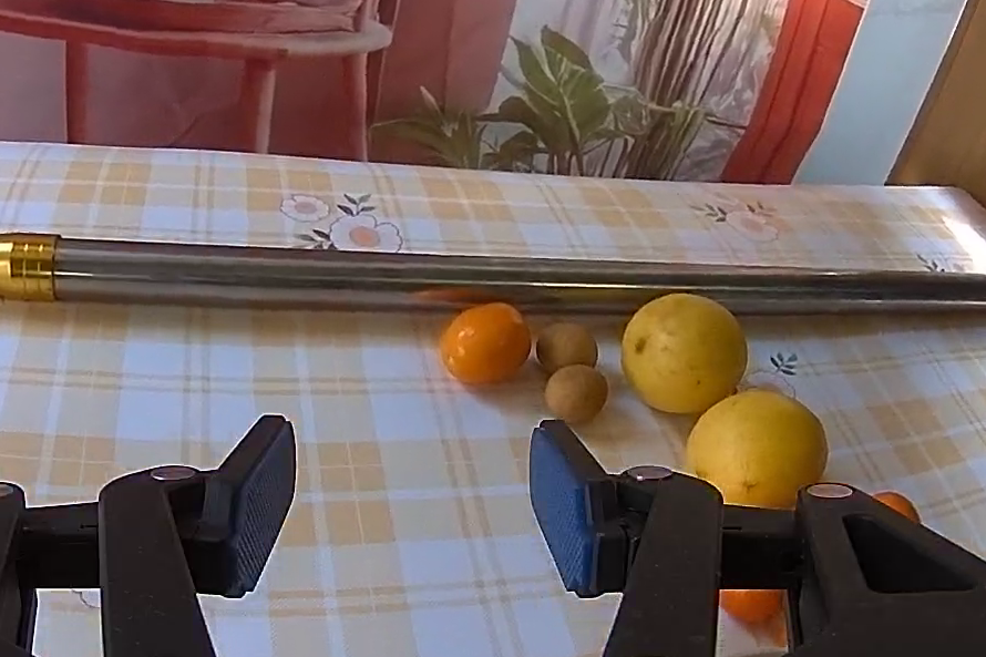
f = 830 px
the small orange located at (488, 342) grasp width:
0.04 m.
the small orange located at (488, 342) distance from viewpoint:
0.35 m.
